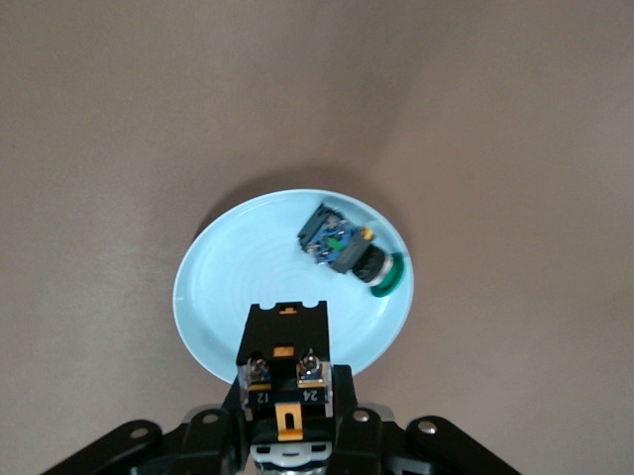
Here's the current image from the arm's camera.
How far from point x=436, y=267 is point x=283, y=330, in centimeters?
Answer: 22.6
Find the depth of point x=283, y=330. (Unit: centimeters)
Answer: 13.6
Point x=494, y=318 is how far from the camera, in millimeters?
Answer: 368
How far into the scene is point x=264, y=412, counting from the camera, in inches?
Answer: 4.8
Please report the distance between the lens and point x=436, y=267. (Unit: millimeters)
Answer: 332
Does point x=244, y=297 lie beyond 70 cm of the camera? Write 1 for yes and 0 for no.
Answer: 0
